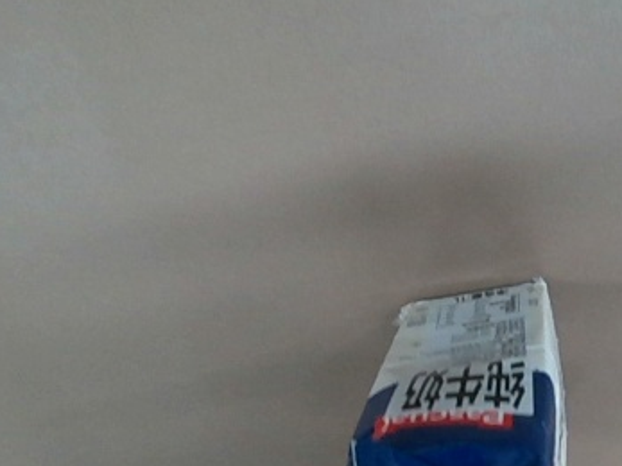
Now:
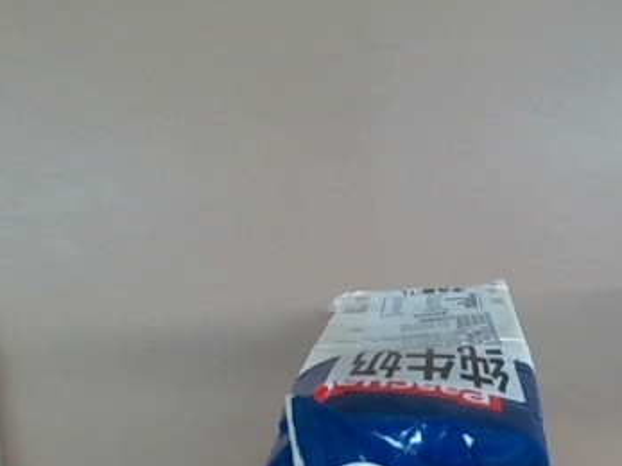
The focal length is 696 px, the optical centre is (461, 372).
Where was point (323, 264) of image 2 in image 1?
[67, 179]
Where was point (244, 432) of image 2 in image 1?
[46, 382]
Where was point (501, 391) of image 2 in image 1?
moved
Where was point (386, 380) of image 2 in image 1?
moved
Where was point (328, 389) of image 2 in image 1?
moved
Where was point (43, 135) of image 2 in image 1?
out of view
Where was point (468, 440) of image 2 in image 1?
moved
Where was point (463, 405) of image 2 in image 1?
moved
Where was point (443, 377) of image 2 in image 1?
moved
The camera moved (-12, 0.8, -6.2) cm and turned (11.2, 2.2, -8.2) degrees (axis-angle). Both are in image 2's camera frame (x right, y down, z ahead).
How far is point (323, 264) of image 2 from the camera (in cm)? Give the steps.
Same point in image 1: (67, 179)
Lens distortion: small
With the camera's turn undone = (67, 179) rotated by (-11.2, -2.2, 8.2) degrees = (70, 262)
Parallax in x = 70 - 323 = -253 px
Pixels from centre = 70 - 461 = -391 px
Depth = (focal length × move right - pixels from centre × move ahead) / parallax = (696 × (-12) - (-391) × (-6.2)) / (-253) = (-8352 - 2424.2) / (-253) = -10776.2 / (-253) = 42.6 cm
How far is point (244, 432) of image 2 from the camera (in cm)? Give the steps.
Same point in image 1: (46, 382)
Lens distortion: small
With the camera's turn undone = (46, 382) rotated by (-11.2, -2.2, 8.2) degrees = (-4, 457)
Parallax in x = -4 - 244 = -248 px
Pixels from centre = -4 - 461 = -465 px
Depth = (focal length × move right - pixels from centre × move ahead) / parallax = (696 × (-12) - (-465) × (-6.2)) / (-248) = (-8352 - 2883) / (-248) = -11235 / (-248) = 45.3 cm
